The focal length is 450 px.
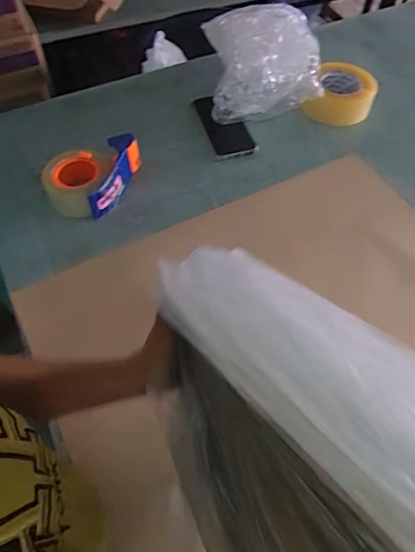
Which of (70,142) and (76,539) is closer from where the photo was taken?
(76,539)

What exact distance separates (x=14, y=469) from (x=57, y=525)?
57 mm

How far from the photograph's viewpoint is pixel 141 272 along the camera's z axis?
2.257 feet

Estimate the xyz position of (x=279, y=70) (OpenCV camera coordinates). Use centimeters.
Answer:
(14.0, -40.2, 87.4)

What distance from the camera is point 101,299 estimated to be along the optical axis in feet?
2.231

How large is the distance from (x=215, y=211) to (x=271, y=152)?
0.191 meters

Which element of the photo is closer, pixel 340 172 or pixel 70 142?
pixel 340 172

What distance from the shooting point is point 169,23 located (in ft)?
4.856

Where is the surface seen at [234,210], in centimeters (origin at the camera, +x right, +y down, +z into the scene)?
(4.3, -10.7, 73.8)

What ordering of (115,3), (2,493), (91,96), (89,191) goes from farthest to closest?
(115,3) > (91,96) > (89,191) > (2,493)

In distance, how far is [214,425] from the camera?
1.149 ft

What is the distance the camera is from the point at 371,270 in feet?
2.293

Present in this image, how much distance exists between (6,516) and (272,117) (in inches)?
30.20

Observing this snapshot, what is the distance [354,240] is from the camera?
69.8 centimetres

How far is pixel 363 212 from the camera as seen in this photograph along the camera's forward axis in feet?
2.329

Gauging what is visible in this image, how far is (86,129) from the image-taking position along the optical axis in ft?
3.014

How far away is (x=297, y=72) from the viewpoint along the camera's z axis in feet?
2.834

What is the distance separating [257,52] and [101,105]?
35.2 centimetres

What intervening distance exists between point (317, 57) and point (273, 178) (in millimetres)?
250

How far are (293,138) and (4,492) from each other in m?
0.745

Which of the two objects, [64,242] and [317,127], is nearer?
[64,242]

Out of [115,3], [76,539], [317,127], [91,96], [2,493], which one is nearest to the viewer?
[2,493]

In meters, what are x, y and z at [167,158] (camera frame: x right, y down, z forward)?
(-0.076, -0.221, 0.843)
